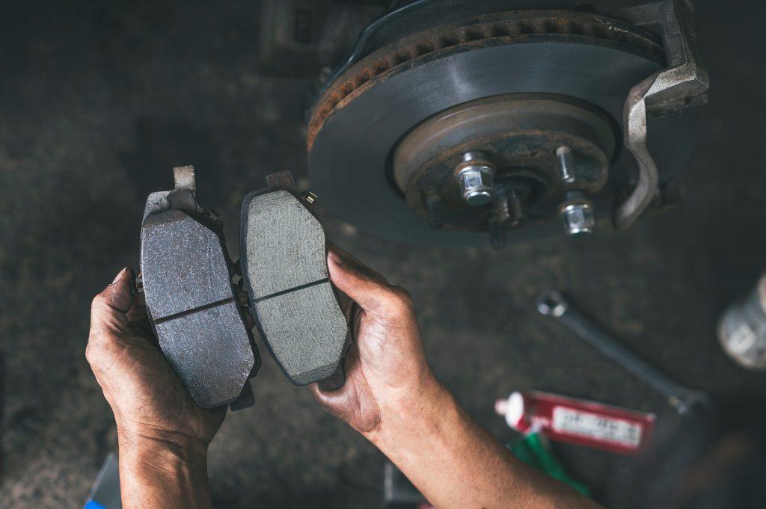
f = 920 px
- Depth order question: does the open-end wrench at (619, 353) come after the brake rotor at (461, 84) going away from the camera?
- Yes
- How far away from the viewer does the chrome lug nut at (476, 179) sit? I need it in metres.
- I'd estimate 0.615 metres.
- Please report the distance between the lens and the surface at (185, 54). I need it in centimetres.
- 96.6 centimetres or so.
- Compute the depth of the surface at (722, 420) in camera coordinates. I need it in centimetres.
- Depth: 90.2 centimetres.
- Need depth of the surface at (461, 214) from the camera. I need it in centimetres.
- Somewhere near 70.3 centimetres.
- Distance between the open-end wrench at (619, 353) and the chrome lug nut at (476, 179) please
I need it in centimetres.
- roughly 37.3 centimetres
